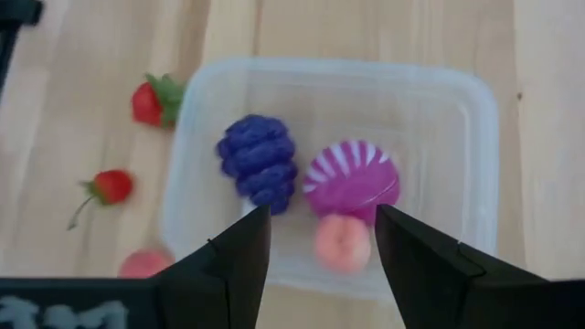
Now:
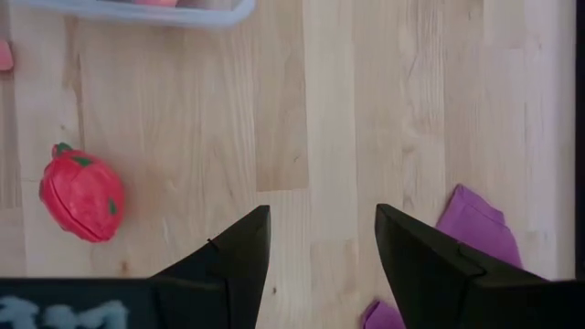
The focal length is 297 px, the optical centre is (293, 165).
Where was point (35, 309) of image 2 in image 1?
on the gripper
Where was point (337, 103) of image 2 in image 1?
out of view
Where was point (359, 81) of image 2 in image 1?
out of view
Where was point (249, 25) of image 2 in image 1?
hidden
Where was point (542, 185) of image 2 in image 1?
out of view
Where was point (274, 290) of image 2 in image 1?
out of view
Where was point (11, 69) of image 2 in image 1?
hidden
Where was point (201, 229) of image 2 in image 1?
out of view
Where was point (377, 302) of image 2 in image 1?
out of view
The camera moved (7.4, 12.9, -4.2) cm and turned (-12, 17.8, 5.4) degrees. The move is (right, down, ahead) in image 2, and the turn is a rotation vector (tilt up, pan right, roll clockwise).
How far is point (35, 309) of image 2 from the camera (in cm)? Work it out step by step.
Same point in image 1: it moves with the camera, so can't triangulate
Depth by eye ≈ 3.5 cm
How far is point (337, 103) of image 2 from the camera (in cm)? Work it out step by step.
Same point in image 1: out of view, so can't triangulate
Depth by eye ≈ 27.5 cm
